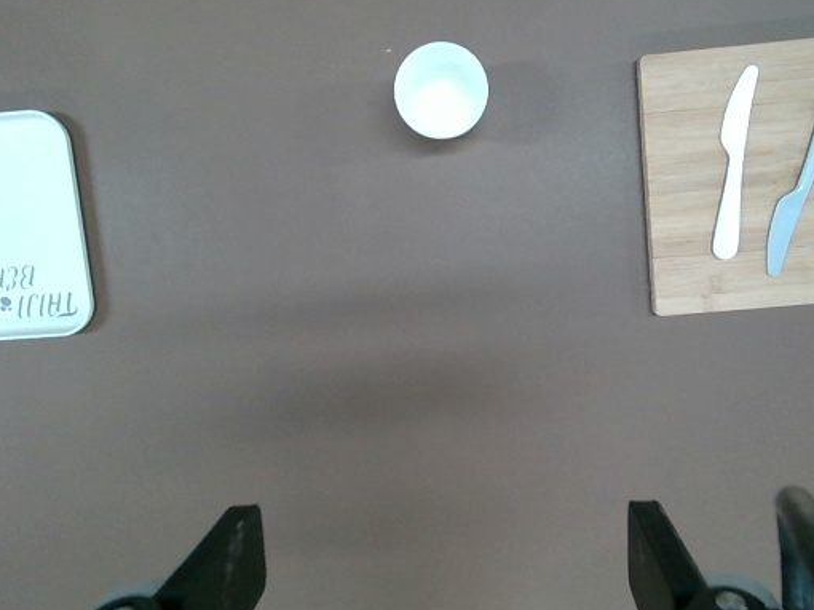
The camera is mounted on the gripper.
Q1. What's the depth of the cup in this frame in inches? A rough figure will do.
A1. 21

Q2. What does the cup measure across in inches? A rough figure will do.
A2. 3

